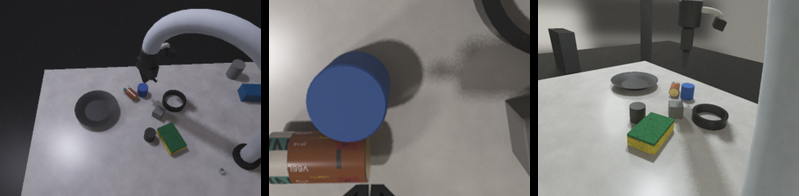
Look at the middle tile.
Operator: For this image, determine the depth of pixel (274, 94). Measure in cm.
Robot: 22.9 cm
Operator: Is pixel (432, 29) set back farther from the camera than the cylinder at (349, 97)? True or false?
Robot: true
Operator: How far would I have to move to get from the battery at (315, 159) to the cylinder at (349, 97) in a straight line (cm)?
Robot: 5.0 cm
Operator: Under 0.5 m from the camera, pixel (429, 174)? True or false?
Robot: true
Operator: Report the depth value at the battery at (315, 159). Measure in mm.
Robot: 206 mm
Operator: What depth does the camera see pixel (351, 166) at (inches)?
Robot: 8.1 in
